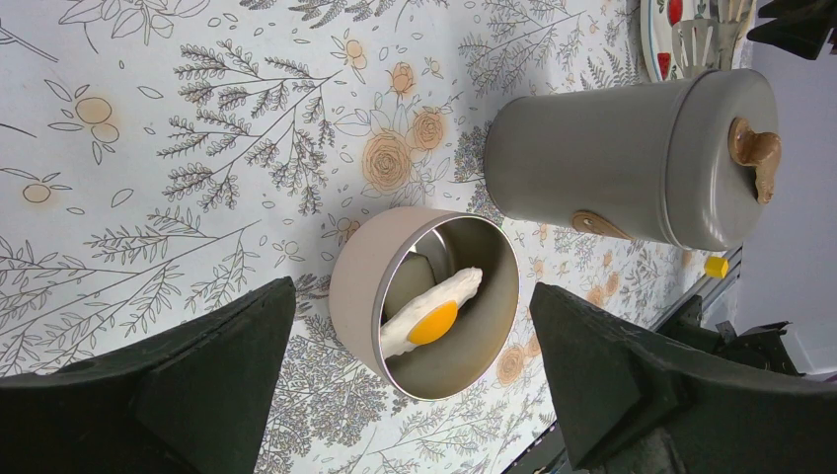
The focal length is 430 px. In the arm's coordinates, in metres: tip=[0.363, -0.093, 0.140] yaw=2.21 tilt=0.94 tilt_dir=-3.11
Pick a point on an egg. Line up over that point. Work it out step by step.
Egg: pixel (419, 323)
Where the gripper would land: (282, 247)
Gap right in the picture ≈ 0.065 m
Gap up in the picture ≈ -0.047 m
Picture right, in the arm's axes = (cos(yaw), sin(yaw)) = (cos(2.21), sin(2.21)) = (-0.597, 0.803)
Picture up, in the arm's axes = (-sin(yaw), cos(yaw)) = (-0.803, -0.597)
Move = gap right * picture right + gap up * picture up = 0.065 * (-0.597, 0.803) + (-0.047) * (-0.803, -0.597) = (-0.001, 0.080) m
Target = tip + move = (0.363, -0.093) + (-0.001, 0.080) = (0.362, -0.013) m
Distance to move = sqrt((-0.001)^2 + 0.080^2) = 0.080 m
Lined up before the move (within 0.02 m)? 0.080 >= 0.02, so no
